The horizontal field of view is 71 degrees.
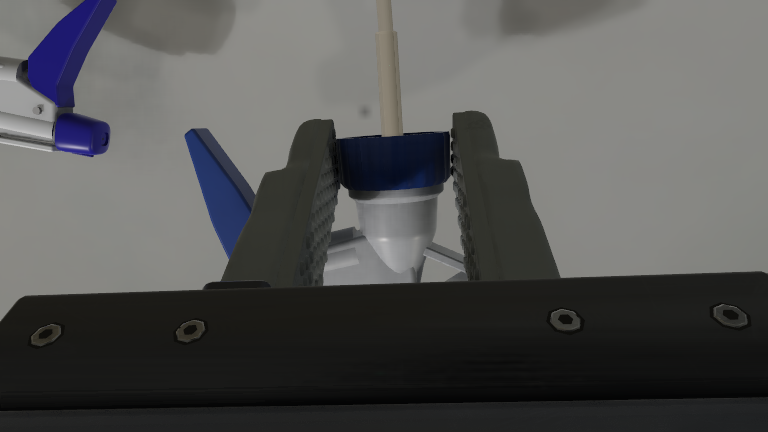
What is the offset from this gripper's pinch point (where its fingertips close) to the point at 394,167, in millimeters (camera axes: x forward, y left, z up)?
(-23, 0, -9)

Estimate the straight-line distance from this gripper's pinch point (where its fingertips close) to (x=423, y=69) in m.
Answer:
0.106

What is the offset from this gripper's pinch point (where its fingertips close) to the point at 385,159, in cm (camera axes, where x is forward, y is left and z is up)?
(-2.3, 0.3, -0.7)

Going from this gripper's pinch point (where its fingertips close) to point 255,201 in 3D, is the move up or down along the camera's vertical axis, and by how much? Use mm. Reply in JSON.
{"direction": "down", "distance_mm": 18}

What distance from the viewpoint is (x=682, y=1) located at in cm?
23.5

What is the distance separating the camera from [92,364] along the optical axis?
0.070 m

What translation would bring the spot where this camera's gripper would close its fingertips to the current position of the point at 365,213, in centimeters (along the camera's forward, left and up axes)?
(-1.3, 0.8, -2.1)

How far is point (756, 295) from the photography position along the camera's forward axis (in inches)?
2.83

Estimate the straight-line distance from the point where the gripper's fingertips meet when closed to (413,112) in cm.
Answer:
10.2

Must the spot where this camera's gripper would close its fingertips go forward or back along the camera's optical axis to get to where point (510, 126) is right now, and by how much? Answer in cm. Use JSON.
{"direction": "forward", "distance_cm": 9.2}

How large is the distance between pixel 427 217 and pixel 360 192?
0.065ft

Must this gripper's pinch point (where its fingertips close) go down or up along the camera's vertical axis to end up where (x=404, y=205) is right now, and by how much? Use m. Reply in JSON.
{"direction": "down", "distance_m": 0.019}

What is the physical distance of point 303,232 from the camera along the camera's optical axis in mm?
113

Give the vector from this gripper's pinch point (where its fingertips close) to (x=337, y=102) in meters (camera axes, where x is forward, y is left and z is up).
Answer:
(0.102, 0.026, 0.034)

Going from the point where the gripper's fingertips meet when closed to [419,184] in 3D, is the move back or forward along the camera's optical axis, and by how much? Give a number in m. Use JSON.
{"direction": "back", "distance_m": 0.020}

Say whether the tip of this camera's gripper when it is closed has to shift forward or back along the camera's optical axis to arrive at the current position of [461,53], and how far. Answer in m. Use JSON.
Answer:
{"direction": "forward", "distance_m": 0.090}

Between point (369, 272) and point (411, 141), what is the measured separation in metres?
0.040

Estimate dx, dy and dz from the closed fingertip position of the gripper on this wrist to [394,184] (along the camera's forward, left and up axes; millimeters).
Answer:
(-22, 0, -13)

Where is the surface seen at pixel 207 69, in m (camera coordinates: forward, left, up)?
(0.271, 0.089, 0.074)

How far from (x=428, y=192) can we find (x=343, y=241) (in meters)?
0.028
